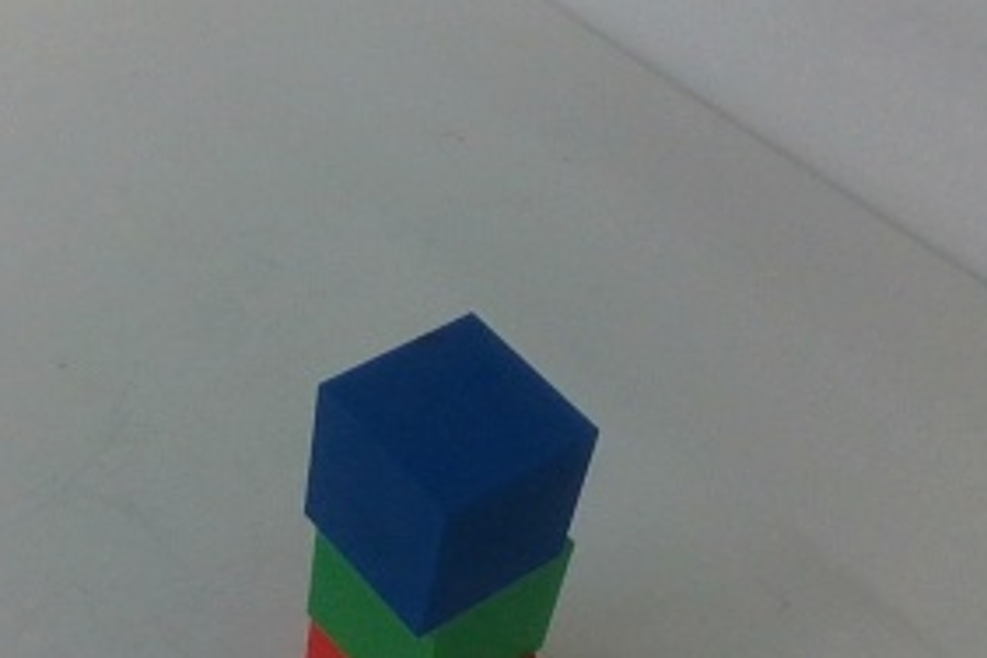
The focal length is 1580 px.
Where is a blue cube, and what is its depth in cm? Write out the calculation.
Location: (453, 442)
Edge pixels: (358, 368), (536, 566)
Size in the image = sqrt((536 - 358)^2 + (566 - 368)^2) = 266 px
Actual size ≈ 6.9 cm
Distance = focal length * actual size / size in the image = 1580 * 6.9 / 266 = 41.0 cm
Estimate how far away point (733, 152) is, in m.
0.73
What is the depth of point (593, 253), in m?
0.67
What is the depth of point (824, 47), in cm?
69.1
